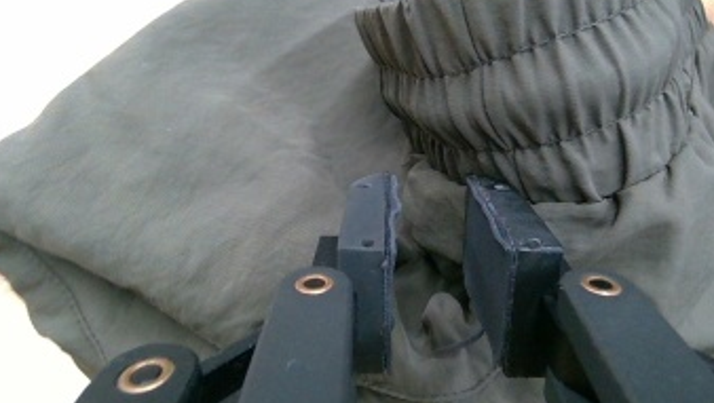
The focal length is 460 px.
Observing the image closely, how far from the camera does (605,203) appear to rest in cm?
10.6

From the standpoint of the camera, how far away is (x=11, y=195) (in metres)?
0.130

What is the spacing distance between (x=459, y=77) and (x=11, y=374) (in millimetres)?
140

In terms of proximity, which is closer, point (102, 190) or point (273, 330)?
point (273, 330)

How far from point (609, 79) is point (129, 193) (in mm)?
135

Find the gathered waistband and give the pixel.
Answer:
(543,70)

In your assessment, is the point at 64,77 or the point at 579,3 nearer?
the point at 579,3

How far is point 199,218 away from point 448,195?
7.1 centimetres

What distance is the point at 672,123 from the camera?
0.111 metres

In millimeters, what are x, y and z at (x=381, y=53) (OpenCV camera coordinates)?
(7, -41, 126)

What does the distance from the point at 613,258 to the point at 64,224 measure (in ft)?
0.470

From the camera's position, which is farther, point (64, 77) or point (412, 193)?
point (64, 77)

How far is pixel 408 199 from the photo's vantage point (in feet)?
0.435

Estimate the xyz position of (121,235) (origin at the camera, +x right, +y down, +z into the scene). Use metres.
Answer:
(-0.063, 0.009, 0.128)

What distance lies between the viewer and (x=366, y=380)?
111mm

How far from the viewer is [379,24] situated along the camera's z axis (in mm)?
114

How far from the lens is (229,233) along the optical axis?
5.18 inches

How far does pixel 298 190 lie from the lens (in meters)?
0.148
